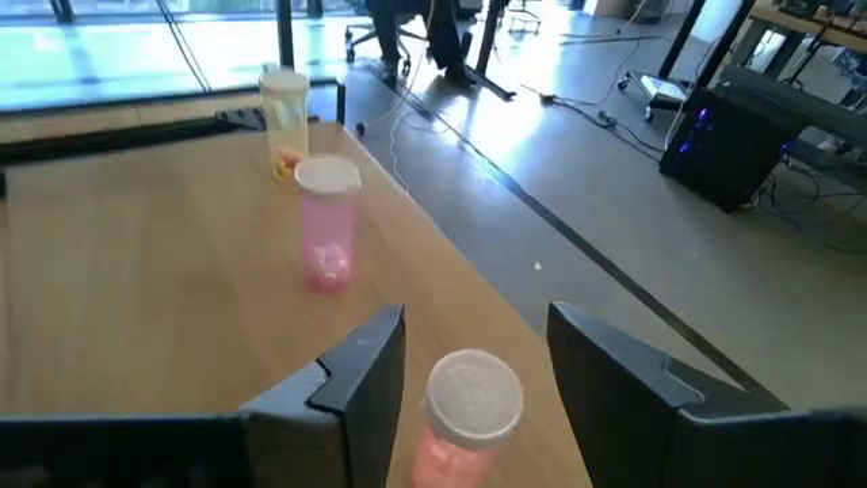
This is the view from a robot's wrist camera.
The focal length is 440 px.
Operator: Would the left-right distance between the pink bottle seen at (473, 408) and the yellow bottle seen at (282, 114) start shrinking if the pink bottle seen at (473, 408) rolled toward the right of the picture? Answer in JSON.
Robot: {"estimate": "no"}
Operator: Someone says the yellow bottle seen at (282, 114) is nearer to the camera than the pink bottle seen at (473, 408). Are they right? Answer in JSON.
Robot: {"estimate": "no"}
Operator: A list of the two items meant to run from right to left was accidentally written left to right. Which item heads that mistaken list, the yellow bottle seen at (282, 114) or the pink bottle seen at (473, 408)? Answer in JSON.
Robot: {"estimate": "the yellow bottle"}
